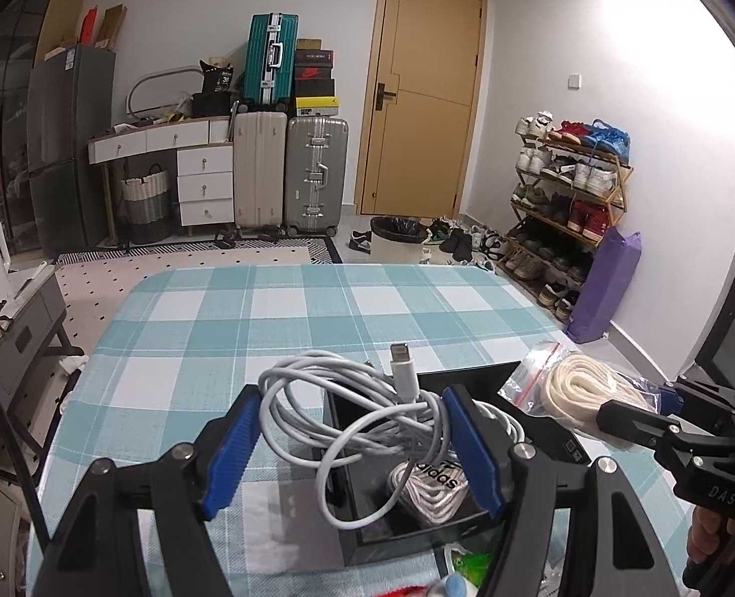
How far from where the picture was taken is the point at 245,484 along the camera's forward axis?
19.4 cm

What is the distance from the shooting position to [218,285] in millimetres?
435

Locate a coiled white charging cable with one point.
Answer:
(307, 376)

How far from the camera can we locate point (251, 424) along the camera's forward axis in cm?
9.3

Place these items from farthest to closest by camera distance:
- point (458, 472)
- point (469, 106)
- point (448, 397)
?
point (469, 106) > point (458, 472) > point (448, 397)

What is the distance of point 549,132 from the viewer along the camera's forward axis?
1237 millimetres

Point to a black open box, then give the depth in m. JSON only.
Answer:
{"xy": [407, 542], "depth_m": 0.131}

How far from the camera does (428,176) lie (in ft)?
7.76

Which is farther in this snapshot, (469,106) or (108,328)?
(469,106)

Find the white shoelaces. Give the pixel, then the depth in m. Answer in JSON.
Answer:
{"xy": [433, 486], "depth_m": 0.177}

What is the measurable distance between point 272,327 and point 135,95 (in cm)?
224.2

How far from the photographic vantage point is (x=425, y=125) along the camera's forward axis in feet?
6.93

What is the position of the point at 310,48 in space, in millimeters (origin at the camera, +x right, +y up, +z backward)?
(-335, 1571, -1437)

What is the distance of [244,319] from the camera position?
37.7 centimetres

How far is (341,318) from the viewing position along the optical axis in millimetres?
406

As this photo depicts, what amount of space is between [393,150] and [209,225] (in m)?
1.44

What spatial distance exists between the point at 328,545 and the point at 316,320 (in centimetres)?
27.7

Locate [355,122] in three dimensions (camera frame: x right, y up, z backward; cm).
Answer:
(-7.5, 128.1, -198.9)

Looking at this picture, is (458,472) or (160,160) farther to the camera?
(160,160)

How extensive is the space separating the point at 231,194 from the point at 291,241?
0.47 meters

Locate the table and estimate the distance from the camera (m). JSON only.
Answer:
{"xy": [307, 306], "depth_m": 0.422}
